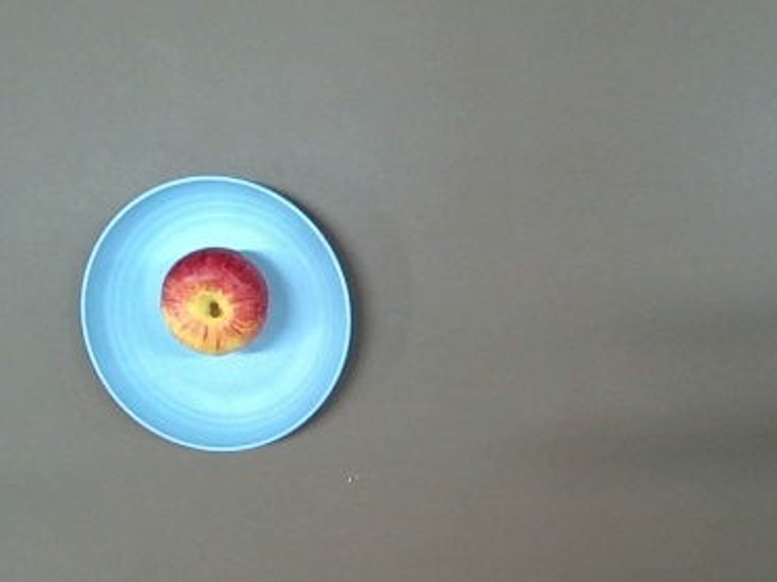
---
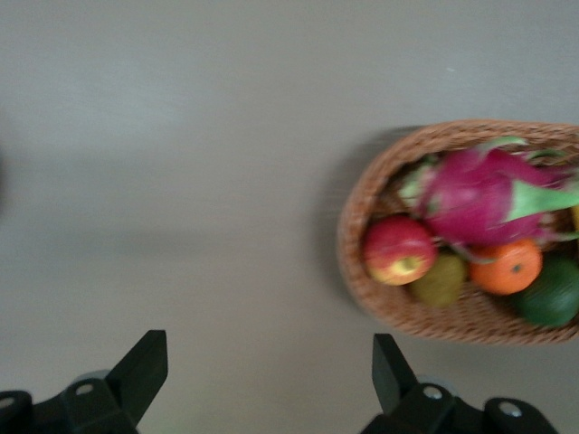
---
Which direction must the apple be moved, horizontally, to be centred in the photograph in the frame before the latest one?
Right

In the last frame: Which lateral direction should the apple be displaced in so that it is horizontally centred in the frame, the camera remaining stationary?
Left

